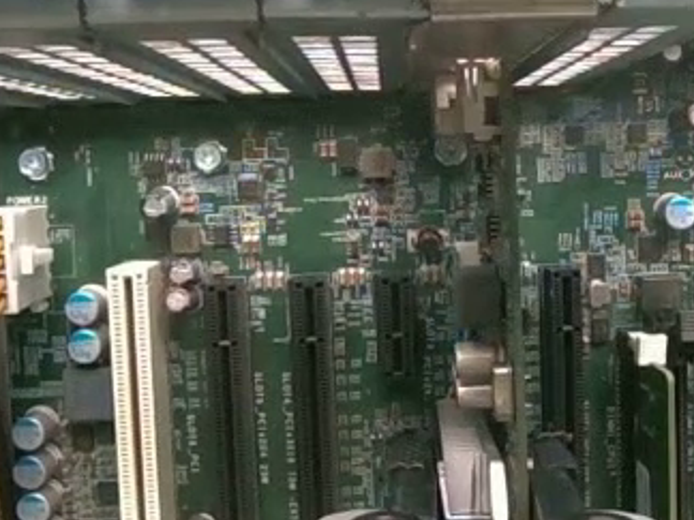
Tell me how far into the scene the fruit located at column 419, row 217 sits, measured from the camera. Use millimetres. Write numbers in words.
can't see any fruit
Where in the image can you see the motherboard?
column 333, row 242
